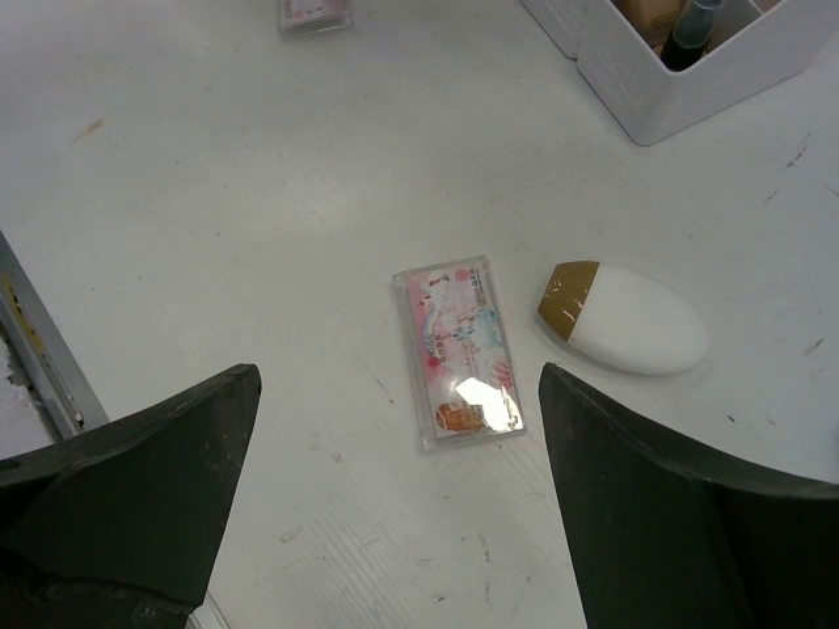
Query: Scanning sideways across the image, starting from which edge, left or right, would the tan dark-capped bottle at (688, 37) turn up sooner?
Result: right
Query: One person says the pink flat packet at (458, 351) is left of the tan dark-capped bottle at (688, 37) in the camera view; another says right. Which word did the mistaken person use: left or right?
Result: right
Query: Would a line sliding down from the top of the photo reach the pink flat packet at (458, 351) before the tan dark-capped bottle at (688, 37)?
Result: no
